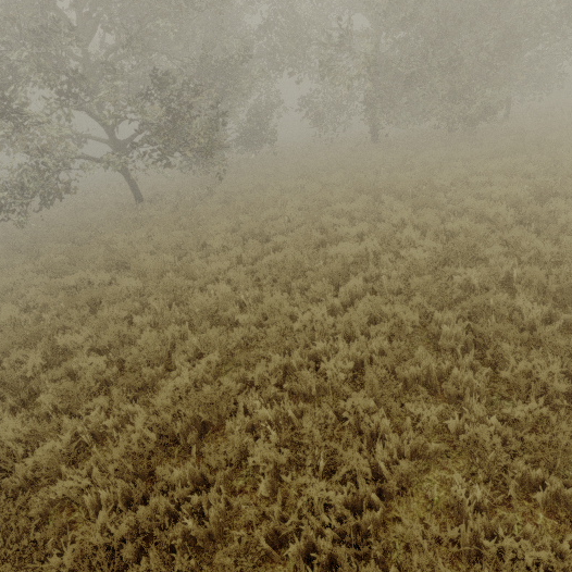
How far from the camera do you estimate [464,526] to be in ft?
9.48

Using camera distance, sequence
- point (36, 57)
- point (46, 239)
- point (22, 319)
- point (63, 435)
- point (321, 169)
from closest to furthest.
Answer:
1. point (63, 435)
2. point (22, 319)
3. point (36, 57)
4. point (46, 239)
5. point (321, 169)

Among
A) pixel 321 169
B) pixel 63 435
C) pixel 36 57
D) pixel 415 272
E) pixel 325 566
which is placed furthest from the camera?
pixel 321 169

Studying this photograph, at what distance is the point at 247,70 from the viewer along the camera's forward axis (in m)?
19.8

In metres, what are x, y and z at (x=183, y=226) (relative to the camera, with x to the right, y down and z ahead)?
(-4.10, -2.40, 13.72)

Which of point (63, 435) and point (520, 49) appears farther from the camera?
point (520, 49)

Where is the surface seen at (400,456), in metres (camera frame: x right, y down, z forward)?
(1.19, 1.75, 3.73)

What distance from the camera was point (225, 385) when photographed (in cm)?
452

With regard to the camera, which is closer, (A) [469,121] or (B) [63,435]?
(B) [63,435]

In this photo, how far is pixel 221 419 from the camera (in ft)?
15.3

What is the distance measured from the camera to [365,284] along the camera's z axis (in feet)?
21.6

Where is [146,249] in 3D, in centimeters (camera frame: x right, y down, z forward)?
(-436, -116, 1079)

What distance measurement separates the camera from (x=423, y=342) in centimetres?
538

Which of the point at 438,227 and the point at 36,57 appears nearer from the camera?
the point at 438,227

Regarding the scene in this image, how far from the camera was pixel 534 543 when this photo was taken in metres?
2.88

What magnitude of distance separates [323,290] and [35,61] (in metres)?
12.0

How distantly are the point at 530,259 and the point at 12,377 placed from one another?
924 centimetres

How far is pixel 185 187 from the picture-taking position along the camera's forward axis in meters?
19.8

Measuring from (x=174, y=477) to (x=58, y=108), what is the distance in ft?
43.6

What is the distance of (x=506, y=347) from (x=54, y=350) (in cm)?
724

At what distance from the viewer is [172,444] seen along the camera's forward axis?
459 centimetres

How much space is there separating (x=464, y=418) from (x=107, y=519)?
3625 mm

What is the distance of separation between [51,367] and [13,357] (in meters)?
0.69
